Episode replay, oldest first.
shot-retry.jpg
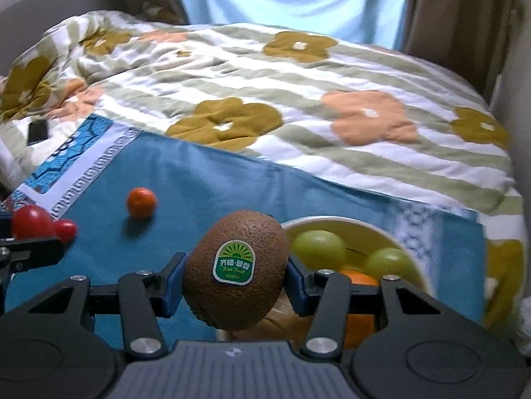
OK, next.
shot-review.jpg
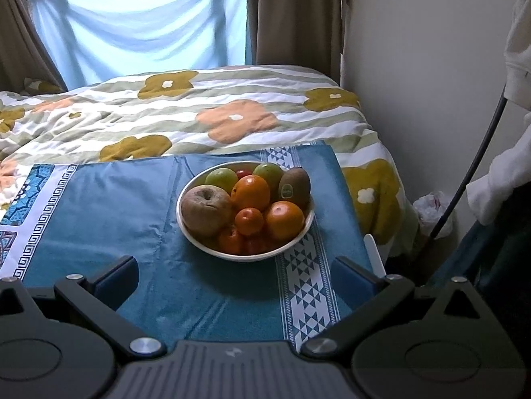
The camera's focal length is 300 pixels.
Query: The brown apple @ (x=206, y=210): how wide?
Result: Roughly 6.7 cm.
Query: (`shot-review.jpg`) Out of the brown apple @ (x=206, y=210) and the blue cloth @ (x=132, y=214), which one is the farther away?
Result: The blue cloth, by depth.
